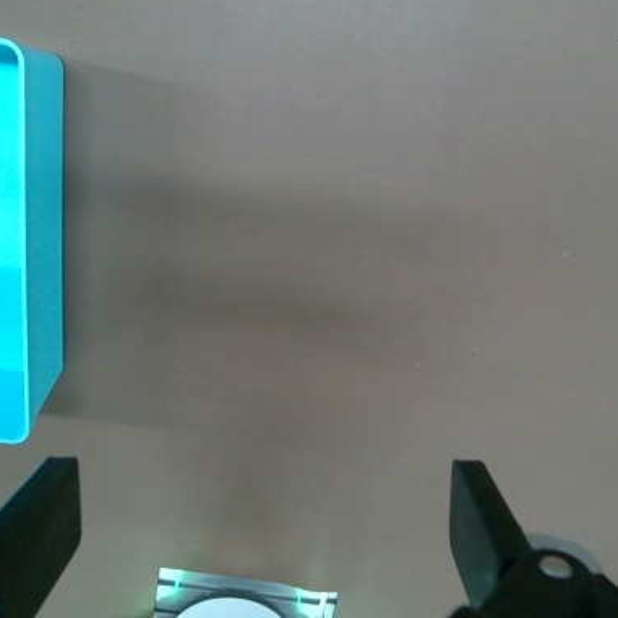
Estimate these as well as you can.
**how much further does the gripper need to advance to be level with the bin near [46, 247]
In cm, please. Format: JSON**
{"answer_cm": 36.2}

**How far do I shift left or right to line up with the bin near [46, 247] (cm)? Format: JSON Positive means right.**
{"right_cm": -20.9}

